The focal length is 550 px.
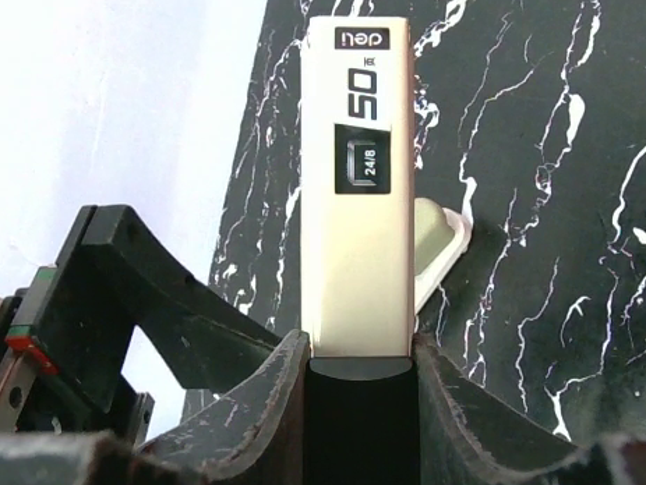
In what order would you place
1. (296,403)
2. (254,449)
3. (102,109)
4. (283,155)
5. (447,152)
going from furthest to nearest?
1. (102,109)
2. (283,155)
3. (447,152)
4. (296,403)
5. (254,449)

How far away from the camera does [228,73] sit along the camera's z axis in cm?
58.2

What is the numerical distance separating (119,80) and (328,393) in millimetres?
471

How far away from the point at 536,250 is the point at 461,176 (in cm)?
7.2

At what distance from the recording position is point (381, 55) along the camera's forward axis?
0.138 meters

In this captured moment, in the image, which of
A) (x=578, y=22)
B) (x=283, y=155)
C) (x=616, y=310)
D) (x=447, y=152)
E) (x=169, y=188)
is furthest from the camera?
(x=169, y=188)

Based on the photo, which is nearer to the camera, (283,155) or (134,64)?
(283,155)

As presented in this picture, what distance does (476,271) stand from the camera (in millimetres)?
311

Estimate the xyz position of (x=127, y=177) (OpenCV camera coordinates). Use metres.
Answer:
(-0.182, -0.060, 0.536)

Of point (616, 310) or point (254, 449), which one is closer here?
point (254, 449)

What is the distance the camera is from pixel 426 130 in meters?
0.362

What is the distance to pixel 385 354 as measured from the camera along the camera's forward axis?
13.5 centimetres

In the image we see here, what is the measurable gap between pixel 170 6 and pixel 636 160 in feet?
1.472

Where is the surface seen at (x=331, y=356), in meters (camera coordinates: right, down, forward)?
(0.002, 0.028, 0.136)

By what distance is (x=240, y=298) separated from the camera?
1.633 feet

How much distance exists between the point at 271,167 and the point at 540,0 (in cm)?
26.2

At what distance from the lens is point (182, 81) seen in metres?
0.555

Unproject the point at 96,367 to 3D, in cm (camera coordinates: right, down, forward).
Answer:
(-7.8, 4.4, 19.4)

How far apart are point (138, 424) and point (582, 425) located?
204 millimetres

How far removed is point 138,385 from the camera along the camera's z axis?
1.807 feet

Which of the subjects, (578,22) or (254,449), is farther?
(578,22)

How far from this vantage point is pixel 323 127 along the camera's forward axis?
139 mm

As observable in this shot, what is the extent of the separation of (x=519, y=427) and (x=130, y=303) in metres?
0.168
